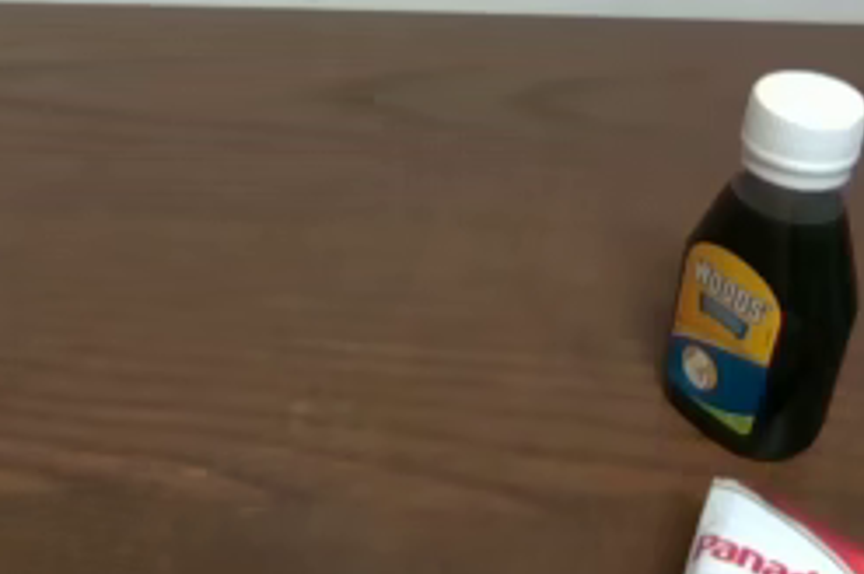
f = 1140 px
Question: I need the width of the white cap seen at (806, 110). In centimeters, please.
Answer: roughly 2.9 centimeters

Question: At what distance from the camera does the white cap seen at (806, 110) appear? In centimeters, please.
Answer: 28.7 centimeters, roughly.

